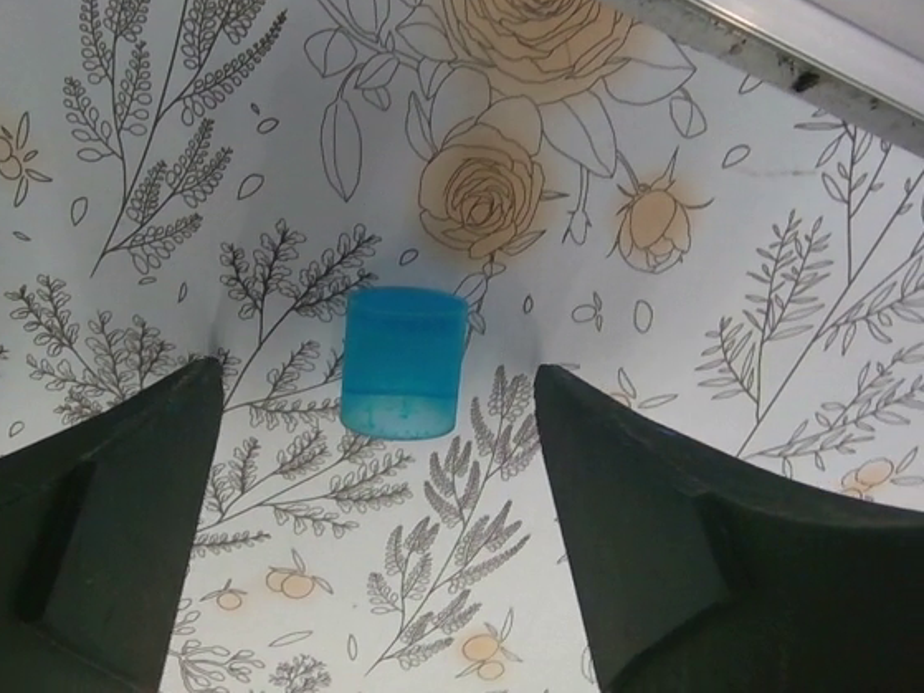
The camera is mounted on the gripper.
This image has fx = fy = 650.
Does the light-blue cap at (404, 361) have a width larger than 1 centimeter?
yes
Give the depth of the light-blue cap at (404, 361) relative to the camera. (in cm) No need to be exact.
Roughly 14 centimeters from the viewpoint.
